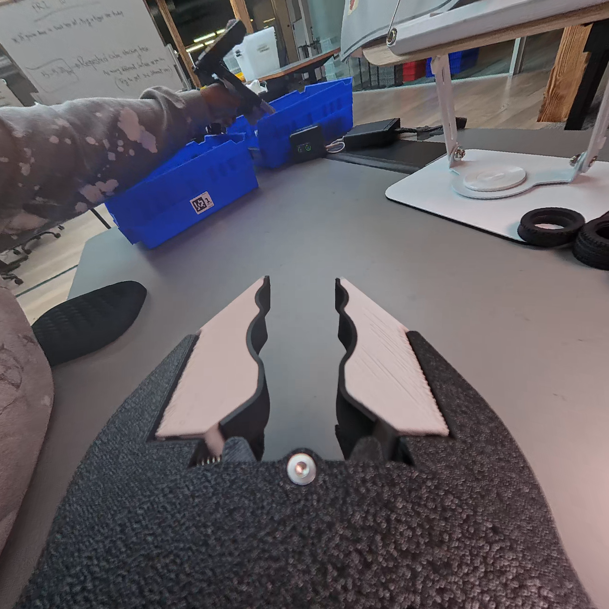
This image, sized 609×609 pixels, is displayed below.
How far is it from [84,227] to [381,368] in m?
4.758

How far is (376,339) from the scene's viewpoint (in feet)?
0.299

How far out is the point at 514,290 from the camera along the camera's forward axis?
209mm

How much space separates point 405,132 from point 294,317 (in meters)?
0.521

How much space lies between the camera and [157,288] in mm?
384

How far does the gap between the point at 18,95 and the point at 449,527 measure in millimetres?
2832

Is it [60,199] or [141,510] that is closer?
[141,510]

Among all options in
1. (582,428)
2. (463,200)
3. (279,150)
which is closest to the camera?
(582,428)

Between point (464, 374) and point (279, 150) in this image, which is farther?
point (279, 150)

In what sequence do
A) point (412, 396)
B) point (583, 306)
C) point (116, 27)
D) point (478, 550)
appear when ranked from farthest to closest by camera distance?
1. point (116, 27)
2. point (583, 306)
3. point (412, 396)
4. point (478, 550)

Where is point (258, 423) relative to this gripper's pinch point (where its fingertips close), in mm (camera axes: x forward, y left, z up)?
(-79, 13, -49)

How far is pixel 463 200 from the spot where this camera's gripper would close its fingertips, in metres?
0.271

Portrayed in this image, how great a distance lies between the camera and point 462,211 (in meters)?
0.294

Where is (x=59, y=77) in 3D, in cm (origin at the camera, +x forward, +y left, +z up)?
(165.8, 158.7, 147.0)

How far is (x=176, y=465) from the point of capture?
0.056 metres

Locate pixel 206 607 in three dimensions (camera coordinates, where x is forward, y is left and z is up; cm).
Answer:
(3.7, 1.4, -4.4)

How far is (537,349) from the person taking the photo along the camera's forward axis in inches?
6.85

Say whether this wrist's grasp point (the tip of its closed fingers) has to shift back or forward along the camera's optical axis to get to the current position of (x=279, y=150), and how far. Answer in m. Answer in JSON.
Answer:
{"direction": "forward", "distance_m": 0.469}

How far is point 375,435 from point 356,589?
0.032 m

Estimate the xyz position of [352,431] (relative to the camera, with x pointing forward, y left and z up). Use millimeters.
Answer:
(77, -14, -38)

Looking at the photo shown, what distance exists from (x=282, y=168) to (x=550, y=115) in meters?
2.380

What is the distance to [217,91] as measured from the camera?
1.726ft

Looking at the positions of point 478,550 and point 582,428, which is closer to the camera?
point 478,550

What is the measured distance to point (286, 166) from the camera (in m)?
0.623

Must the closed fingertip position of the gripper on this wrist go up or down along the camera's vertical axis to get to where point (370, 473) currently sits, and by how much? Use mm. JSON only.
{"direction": "down", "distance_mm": 48}

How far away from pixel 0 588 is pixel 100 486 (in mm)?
242

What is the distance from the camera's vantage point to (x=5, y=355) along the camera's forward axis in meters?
0.237
